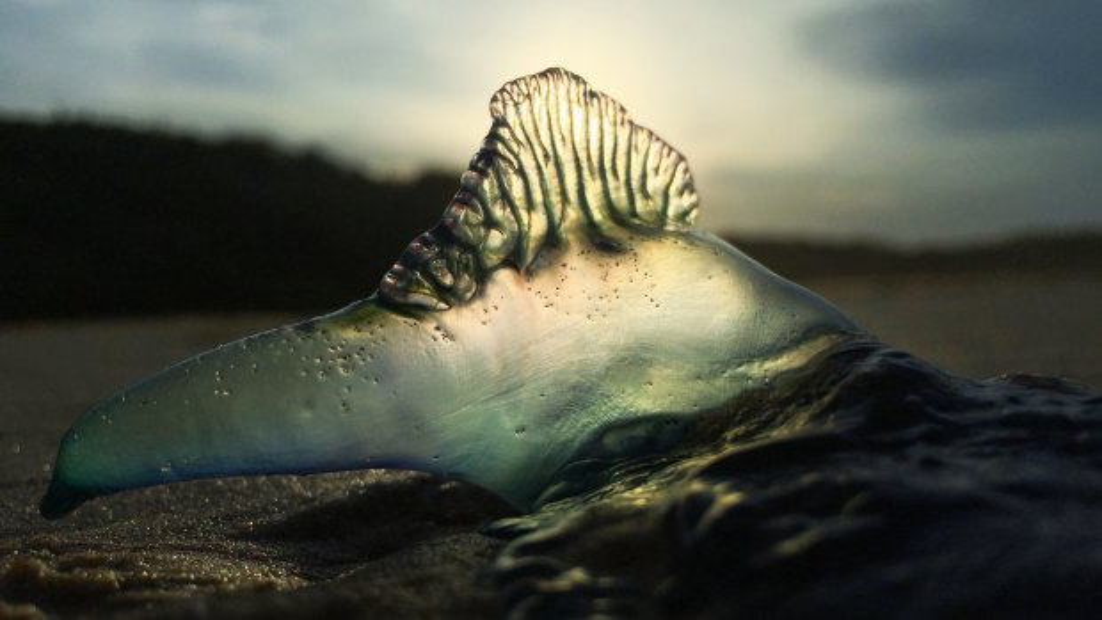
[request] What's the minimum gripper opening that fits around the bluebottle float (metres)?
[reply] 0.032 m
